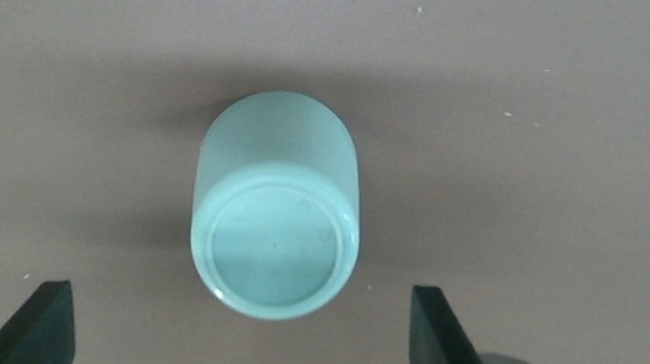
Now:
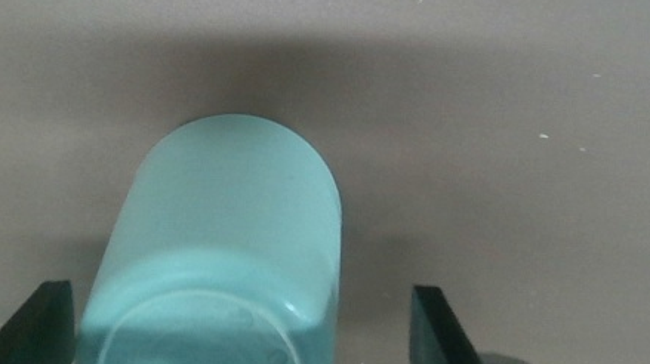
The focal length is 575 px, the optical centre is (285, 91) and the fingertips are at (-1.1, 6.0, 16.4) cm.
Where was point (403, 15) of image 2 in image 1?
[406, 22]
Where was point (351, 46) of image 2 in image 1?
[366, 51]
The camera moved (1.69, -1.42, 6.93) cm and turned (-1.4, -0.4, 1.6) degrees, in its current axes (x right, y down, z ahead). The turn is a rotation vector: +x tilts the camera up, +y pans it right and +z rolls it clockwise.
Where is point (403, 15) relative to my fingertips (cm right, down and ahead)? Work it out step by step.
In image 1: (406, 22)
Lens distortion: small
Corrected for the turn = (406, 22) rotated by (1.4, 0.4, -1.6) degrees = (408, 4)
Parallax in y = 4 − 15 = -11 px
Pixels from centre = 4 − 91 = -87 px
Depth = (focal length × move down − pixels from centre × move ahead) / parallax = (575 × (-1.42) − (-87) × 6.93) / (-11) = (-816.5 − (-602.91)) / (-11) = -213.59 / (-11) = 19.4 cm
Right of the camera = (x − centre x) × depth / focal length = (403 − 285) × 19.4 / 575 = 4.0 cm
Down from the camera = (y − centre y) × depth / focal length = (15 − 91) × 19.4 / 575 = -2.6 cm
From the fingertips = (right, down, depth) − fingertips = (4.0, -2.6, 19.4) − (-1.1, 6.0, 16.4) = (5.1, -8.6, 3.0) cm
Would the fingertips close on that exact spot? no
